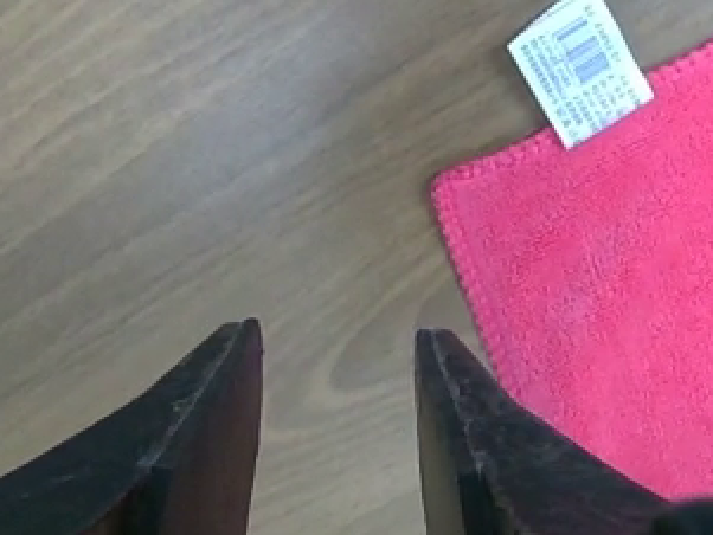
Between pixel 209,57 and pixel 114,434, which is at greater depth?
Answer: pixel 209,57
Work out how far pixel 91,84 is from the camera's viewpoint. I need it in cm. Number only.
Answer: 23.8
depth from camera for pixel 572,349
I need it in cm. Number only.
Answer: 24.6
